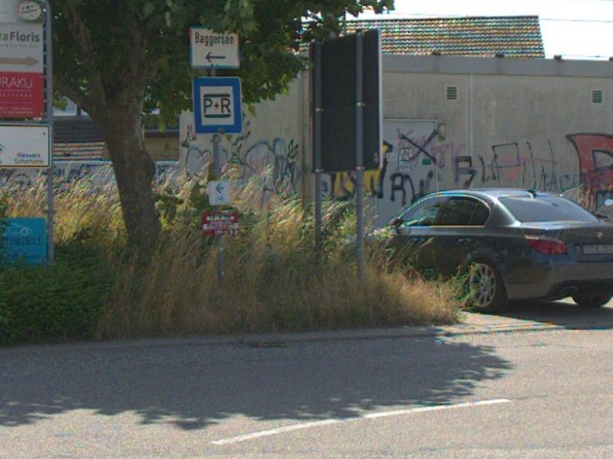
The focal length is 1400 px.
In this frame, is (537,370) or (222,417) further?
(537,370)

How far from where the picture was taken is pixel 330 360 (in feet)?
41.4

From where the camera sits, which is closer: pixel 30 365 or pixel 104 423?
pixel 104 423

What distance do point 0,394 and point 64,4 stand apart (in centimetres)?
692

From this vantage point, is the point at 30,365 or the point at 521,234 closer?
the point at 30,365

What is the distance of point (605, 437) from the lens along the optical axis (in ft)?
30.5

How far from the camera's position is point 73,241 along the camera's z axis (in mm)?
18210

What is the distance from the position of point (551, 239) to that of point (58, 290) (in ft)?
19.6

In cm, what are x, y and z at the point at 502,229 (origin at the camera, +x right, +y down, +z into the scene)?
(231, 0, 1675)

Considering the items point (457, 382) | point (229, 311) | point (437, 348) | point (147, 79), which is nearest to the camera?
point (457, 382)

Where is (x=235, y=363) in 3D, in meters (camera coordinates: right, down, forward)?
(-0.62, 1.11, 12.19)

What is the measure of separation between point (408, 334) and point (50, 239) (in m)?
5.76

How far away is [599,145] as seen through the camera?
25.6 m

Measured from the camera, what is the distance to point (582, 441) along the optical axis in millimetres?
9217

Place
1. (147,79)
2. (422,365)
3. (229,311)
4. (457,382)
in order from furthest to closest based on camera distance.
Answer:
(147,79), (229,311), (422,365), (457,382)

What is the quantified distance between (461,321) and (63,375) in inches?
218

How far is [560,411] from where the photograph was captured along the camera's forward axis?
33.5 feet

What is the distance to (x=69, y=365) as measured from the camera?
39.0 ft

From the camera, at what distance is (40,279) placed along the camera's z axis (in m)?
14.0

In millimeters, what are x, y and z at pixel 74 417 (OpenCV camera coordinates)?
(-1587, 1235, 9494)

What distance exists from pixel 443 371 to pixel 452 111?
12.7 metres

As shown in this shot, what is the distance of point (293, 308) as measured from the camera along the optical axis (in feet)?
48.7

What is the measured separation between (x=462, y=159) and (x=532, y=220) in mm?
7747
